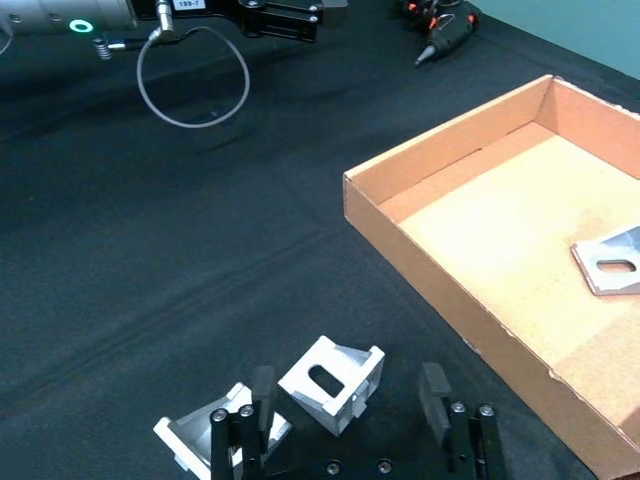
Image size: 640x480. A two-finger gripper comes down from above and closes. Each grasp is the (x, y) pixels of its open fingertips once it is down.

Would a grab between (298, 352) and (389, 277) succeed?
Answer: No

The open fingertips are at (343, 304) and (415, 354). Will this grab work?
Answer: No

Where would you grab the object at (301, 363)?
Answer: [[291, 452], [387, 341]]

